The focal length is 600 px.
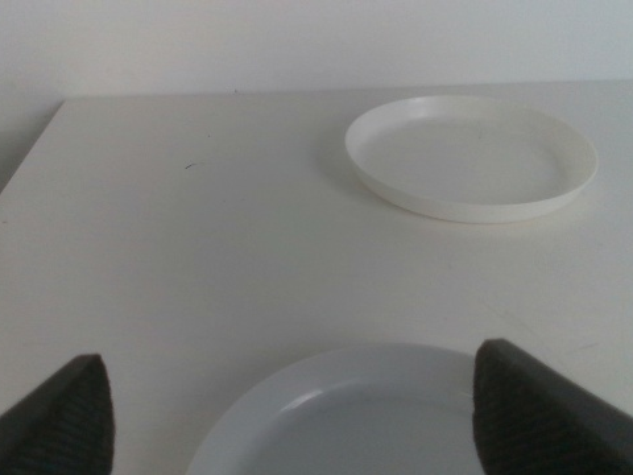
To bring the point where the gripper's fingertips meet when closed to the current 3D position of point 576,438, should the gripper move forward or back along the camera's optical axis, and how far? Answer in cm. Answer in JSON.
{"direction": "back", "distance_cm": 3.4}

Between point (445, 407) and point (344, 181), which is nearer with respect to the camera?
point (445, 407)

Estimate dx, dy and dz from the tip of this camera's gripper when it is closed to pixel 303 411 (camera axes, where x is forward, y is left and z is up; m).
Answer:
(0.155, 0.003, -0.050)

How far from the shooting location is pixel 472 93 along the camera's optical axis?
0.613 m

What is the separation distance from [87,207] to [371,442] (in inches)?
11.01

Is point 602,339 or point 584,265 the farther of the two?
point 584,265

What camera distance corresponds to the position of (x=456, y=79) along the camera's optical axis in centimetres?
61.8

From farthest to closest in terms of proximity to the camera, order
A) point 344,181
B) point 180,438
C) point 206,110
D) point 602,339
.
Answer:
point 206,110 → point 344,181 → point 602,339 → point 180,438

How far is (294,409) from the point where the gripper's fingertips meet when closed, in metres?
0.162

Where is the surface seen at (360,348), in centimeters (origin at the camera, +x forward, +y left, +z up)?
(29.2, -2.1, -5.4)

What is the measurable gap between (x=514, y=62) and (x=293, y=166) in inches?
10.83

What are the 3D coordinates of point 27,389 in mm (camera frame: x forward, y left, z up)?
(290, 144, -76)

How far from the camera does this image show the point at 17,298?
34.7 centimetres

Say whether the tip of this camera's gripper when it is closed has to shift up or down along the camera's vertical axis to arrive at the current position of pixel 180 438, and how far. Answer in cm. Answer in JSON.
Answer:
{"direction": "down", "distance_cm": 6.2}

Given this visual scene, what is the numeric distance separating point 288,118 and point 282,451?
37.5 cm

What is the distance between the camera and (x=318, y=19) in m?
0.573

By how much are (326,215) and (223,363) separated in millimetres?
154

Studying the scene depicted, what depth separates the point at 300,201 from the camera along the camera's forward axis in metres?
0.441

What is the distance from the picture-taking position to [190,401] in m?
0.286

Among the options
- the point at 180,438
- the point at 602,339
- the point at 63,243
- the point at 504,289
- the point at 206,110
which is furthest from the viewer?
the point at 206,110

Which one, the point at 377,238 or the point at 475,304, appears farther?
the point at 377,238

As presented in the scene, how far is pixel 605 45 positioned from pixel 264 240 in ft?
1.387

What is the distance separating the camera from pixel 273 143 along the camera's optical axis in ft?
1.713

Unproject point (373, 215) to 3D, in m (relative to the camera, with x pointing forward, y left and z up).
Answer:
(0.426, -0.041, 0.015)

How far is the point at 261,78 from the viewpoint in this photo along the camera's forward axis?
60.1 cm

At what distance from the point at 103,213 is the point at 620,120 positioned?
0.464 meters

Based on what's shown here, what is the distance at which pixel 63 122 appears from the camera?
1.849ft
